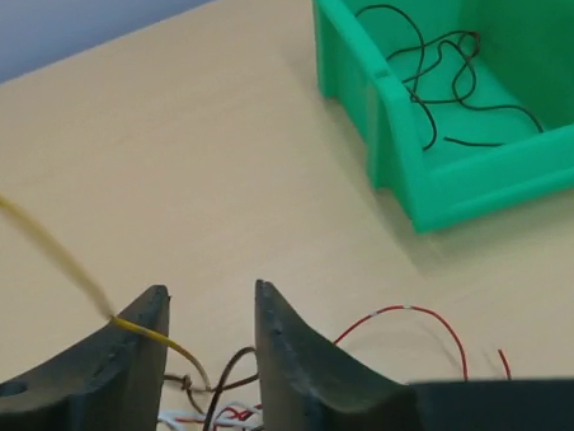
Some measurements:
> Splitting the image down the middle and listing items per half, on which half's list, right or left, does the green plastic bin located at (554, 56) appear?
right
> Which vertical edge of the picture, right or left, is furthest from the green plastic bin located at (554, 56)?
left
